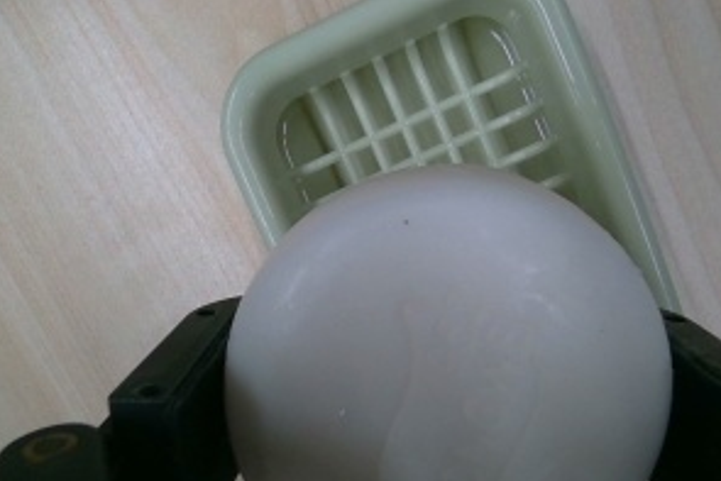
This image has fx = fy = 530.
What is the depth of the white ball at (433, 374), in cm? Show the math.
Physical size ≈ 6.1 cm
Opposite edges: (228, 374), (670, 374)
Size in pixels = 670 - 228 = 442 px
Distance = focal length · physical size / size in pixels = 530 · 6.1 / 442 = 7.3 cm
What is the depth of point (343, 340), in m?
0.07
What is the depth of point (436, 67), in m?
0.13
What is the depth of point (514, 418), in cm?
6.7
